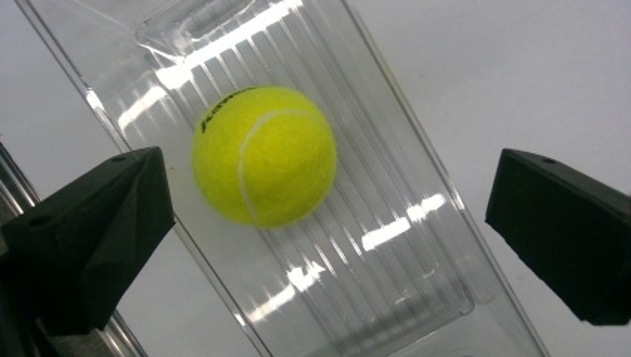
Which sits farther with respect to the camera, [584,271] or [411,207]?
[411,207]

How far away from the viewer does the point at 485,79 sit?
0.605 ft

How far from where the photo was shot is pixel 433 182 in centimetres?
19.4

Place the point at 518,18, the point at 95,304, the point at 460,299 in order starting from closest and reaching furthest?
the point at 95,304, the point at 518,18, the point at 460,299

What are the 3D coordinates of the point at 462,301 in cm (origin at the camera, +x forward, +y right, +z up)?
(20.5, 9.3, -7.8)

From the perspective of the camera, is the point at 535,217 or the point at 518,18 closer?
the point at 535,217

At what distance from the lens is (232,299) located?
206 mm

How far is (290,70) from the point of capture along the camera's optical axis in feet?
0.61

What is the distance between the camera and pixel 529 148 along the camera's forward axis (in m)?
0.19

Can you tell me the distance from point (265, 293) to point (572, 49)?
0.757 feet

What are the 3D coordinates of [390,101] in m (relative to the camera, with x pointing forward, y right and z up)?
(0.187, 0.043, 0.045)

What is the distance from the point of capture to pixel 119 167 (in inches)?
2.85

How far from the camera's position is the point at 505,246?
19.9 cm

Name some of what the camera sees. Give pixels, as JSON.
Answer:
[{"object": "clear tray", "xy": [415, 246]}, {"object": "tennis ball", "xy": [265, 156]}]

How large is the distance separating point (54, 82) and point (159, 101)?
63 mm

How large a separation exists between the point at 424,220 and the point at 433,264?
0.094 ft

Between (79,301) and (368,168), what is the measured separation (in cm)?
15.6

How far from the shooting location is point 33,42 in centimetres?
18.5
